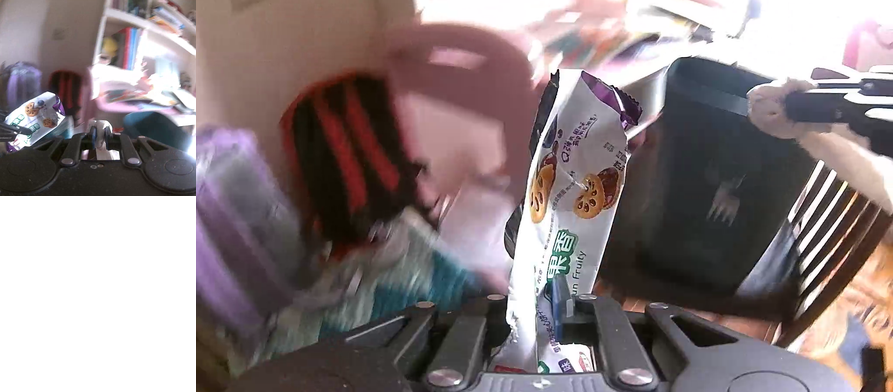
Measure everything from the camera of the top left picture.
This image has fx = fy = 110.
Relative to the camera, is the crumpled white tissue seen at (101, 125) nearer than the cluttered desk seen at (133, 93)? yep
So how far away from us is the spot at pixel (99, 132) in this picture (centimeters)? roughly 11.8 cm
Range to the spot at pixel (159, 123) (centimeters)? roughly 39.9 cm
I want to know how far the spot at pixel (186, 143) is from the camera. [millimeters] roughly 279 mm
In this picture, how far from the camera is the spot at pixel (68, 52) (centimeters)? roughly 78.3 cm
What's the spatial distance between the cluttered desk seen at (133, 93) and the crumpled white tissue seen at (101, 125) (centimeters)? roughly 36.9 cm
